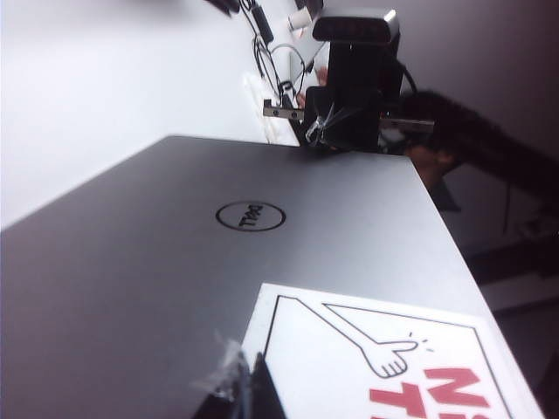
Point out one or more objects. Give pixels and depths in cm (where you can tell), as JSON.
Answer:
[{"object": "round Dell logo", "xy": [250, 216]}, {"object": "tilted laptop lid", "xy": [263, 261], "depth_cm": 16.6}]

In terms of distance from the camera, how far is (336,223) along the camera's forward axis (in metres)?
0.202

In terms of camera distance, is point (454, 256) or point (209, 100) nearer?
point (454, 256)

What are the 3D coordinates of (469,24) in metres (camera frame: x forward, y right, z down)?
(1.837, 0.841, -0.861)

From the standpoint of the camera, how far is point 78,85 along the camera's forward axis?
29.7 centimetres

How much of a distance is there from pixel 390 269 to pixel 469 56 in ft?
6.648

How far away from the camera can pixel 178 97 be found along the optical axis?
17.98 inches

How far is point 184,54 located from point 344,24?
0.820ft

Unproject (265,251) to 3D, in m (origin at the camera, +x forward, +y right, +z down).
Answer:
(0.173, -0.010, 0.018)

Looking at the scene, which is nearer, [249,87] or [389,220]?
[389,220]

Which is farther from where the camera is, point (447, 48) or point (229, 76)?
point (447, 48)

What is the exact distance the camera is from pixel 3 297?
0.139 meters

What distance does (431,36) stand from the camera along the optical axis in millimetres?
1908

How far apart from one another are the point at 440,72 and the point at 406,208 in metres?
1.951

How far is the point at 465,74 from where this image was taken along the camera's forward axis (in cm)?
188.7

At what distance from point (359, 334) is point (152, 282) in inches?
3.04

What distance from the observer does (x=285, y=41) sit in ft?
4.177

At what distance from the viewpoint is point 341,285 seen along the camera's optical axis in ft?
0.499
